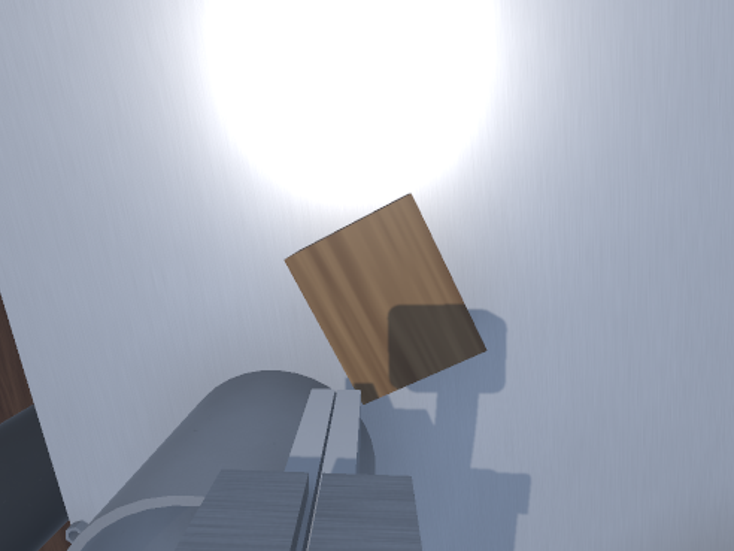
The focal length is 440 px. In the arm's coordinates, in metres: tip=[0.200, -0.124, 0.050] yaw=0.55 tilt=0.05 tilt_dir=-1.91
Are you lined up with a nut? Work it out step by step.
Nut: pixel (75, 530)
Where the gripper would land: (351, 355)
Error right in the image ~ -0.138 m
Error up in the image ~ -0.099 m
Image right, in the arm's axes = (cos(yaw), sin(yaw)) = (cos(0.55), sin(0.55)) = (0.853, 0.523)
Image up, in the arm's axes = (-sin(yaw), cos(yaw)) = (-0.523, 0.853)
Move = error right * image right + error up * image up = -0.138 * (0.853, 0.523) + (-0.099) * (-0.523, 0.853) = (-0.066, -0.157) m
Goal = tip + move = (0.200, -0.124) + (-0.066, -0.157) = (0.134, -0.281) m
Distance to move = sqrt((-0.066)**2 + (-0.157)**2) = 0.170 m
Lined up (within 0.02 m)? 0.170 >= 0.02, so no
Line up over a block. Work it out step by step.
Block: pixel (387, 300)
Where the gripper would land: (351, 355)
Error right in the image ~ 0.014 m
Error up in the image ~ 0.031 m
Image right, in the arm's axes = (cos(yaw), sin(yaw)) = (cos(0.55), sin(0.55)) = (0.853, 0.523)
Image up, in the arm's axes = (-sin(yaw), cos(yaw)) = (-0.523, 0.853)
Move = error right * image right + error up * image up = 0.014 * (0.853, 0.523) + 0.031 * (-0.523, 0.853) = (-0.004, 0.034) m
Goal = tip + move = (0.200, -0.124) + (-0.004, 0.034) = (0.196, -0.090) m
Distance to move = sqrt((-0.004)**2 + 0.034**2) = 0.034 m
Lined up to begin with (within 0.02 m)? 0.034 >= 0.02, so no
